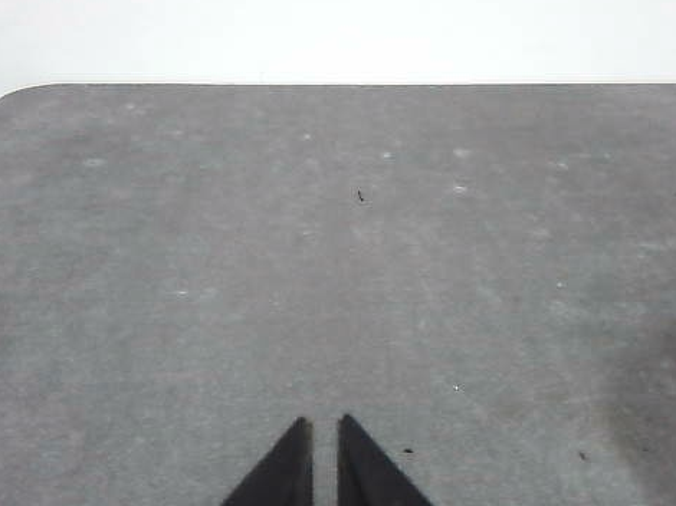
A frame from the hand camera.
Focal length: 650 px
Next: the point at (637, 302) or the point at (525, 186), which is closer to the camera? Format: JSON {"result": "point at (637, 302)"}
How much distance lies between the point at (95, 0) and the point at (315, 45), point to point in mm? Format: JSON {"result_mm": 229}
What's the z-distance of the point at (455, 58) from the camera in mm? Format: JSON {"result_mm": 730}
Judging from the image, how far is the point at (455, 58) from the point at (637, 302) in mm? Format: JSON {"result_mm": 433}
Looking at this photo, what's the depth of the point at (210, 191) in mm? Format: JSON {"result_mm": 490}
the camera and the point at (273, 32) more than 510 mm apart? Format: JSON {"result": true}
